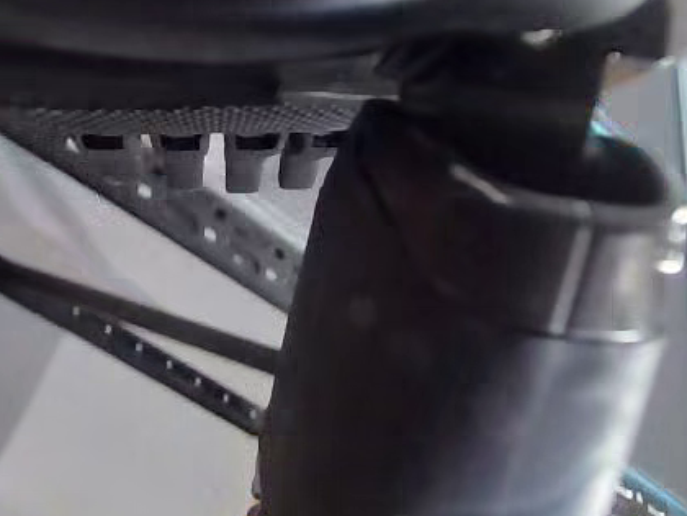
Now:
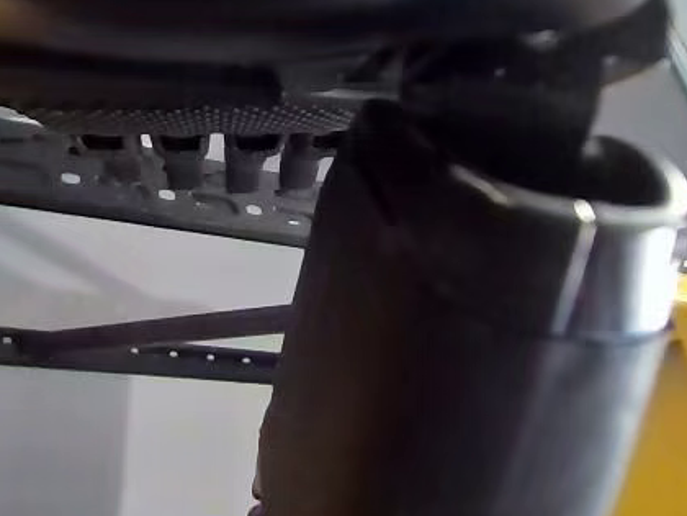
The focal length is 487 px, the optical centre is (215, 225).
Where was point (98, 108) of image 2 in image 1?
on the gripper
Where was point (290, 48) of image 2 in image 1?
on the gripper
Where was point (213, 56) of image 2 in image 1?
on the gripper
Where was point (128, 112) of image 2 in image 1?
on the gripper
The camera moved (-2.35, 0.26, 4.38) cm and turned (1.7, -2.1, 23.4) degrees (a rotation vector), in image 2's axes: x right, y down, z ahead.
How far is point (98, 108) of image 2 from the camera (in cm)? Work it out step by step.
Match in image 1: it moves with the camera, so can't triangulate
Estimated depth ≈ 6.8 cm
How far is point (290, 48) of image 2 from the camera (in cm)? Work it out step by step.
Match in image 1: it moves with the camera, so can't triangulate
Estimated depth ≈ 4.9 cm
